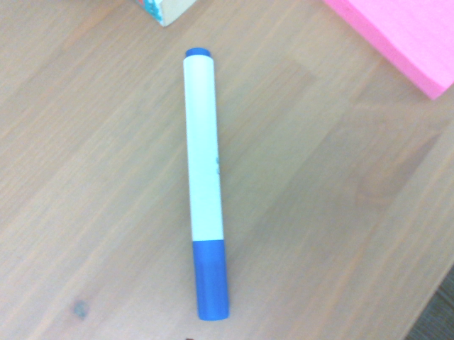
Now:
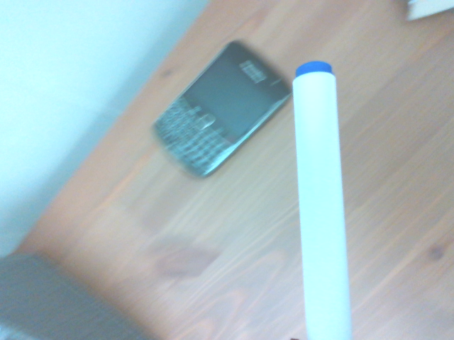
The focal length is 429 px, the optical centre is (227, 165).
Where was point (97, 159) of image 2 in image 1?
out of view
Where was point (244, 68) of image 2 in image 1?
out of view
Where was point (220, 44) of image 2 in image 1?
out of view
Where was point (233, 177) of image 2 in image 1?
out of view
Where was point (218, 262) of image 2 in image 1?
out of view
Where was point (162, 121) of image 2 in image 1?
out of view
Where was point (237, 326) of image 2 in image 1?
out of view
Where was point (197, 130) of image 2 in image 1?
out of view
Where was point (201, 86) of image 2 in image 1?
out of view
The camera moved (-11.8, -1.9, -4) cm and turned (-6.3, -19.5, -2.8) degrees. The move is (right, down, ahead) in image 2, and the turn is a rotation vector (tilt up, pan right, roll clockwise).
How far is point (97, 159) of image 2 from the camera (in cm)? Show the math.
In image 1: out of view, so can't triangulate
Estimated depth ≈ 34.5 cm
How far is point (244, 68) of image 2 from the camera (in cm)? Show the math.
In image 1: out of view, so can't triangulate
Estimated depth ≈ 29.5 cm
